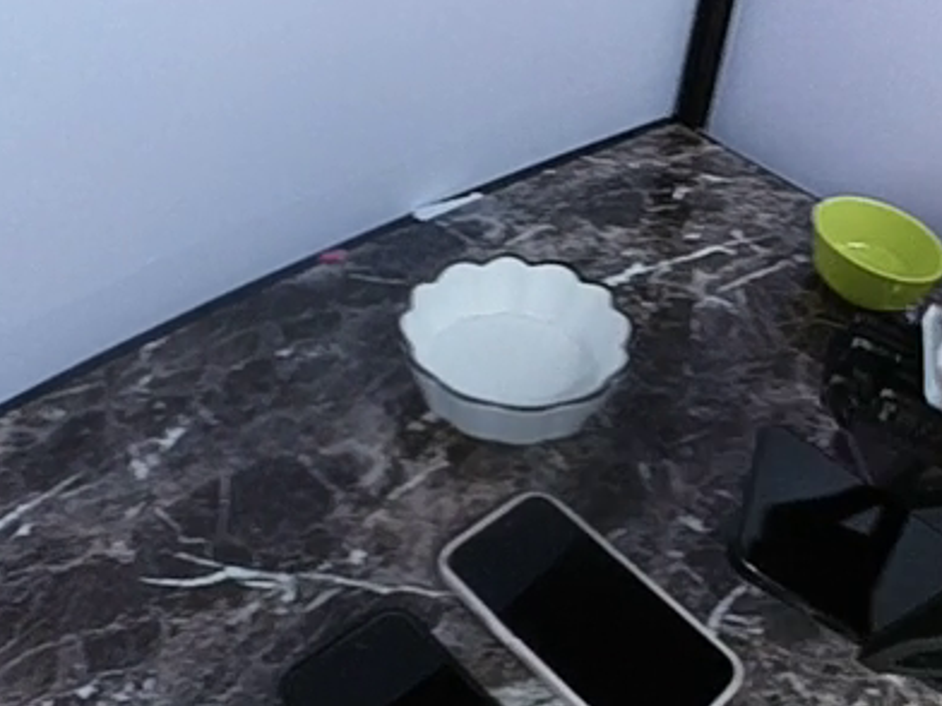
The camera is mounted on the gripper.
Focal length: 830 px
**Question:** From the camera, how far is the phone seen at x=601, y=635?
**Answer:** Maybe 38.3 centimetres.

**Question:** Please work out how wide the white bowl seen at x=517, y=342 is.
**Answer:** It's about 12.9 centimetres across.

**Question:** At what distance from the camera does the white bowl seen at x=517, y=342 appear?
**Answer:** I'd estimate 52.4 centimetres.

